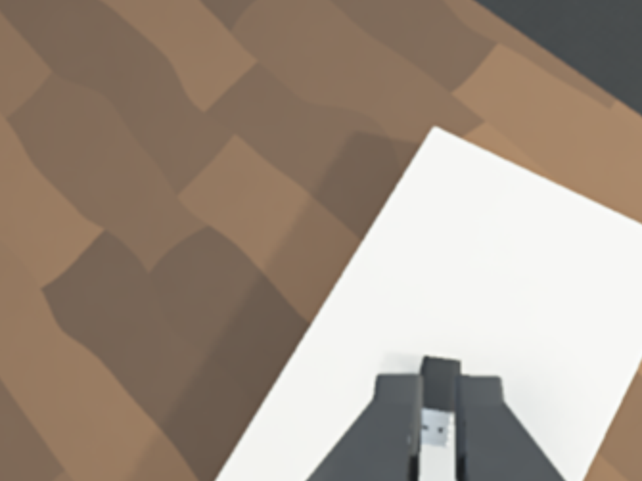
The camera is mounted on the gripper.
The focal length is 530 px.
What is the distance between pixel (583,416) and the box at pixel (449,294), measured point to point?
Approximately 2.6 inches.

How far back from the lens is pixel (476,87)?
Approximately 9.5 inches.

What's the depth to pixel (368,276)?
Approximately 8.4 inches.

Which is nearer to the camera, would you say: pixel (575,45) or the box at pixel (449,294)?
The box at pixel (449,294).

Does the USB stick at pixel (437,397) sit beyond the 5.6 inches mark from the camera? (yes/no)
Yes.

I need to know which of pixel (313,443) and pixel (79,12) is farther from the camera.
Pixel (79,12).

